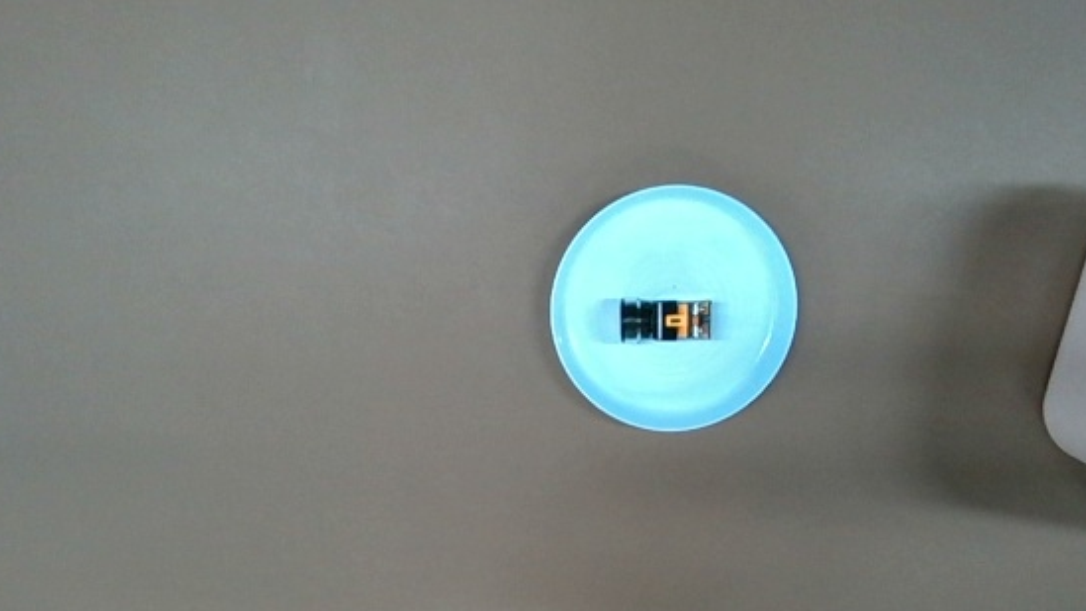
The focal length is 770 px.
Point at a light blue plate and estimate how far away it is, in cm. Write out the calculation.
Location: (667, 242)
Endpoints: (550, 307), (796, 307)
Span in the image = 796 - 550 = 246 px
Actual span ~ 18.6 cm
Depth = focal length * actual span / span in the image = 770 * 18.6 / 246 = 58.2 cm
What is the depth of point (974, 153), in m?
0.567
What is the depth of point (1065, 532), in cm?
62.5
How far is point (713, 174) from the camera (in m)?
0.579
